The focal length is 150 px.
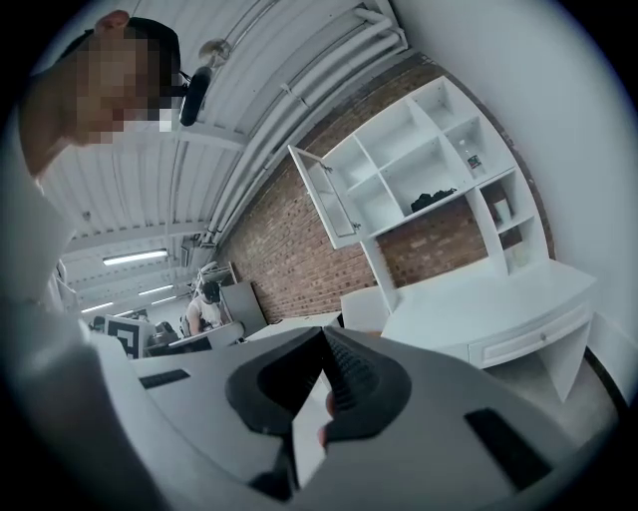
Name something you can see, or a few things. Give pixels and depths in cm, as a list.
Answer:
- open shelves [429, 171]: 79.6 cm

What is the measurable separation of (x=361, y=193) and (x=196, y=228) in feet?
9.809

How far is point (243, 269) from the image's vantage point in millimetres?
2516

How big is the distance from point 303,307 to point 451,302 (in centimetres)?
151.5

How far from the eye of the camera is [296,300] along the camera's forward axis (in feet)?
5.993

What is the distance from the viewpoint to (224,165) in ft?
5.325

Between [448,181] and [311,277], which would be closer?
[448,181]

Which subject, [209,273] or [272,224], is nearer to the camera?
[272,224]

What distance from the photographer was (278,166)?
165.0 cm

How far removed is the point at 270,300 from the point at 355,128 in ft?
7.763

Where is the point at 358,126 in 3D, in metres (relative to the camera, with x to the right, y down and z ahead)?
(0.311, -1.103, 1.057)

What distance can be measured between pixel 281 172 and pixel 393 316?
1822mm

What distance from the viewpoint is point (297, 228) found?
1618 millimetres

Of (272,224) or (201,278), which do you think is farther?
(201,278)

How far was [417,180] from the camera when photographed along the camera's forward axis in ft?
2.796

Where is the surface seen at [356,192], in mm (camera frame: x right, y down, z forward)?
(228, -415, 959)

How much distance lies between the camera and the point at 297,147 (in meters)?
1.454

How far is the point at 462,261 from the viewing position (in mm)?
825
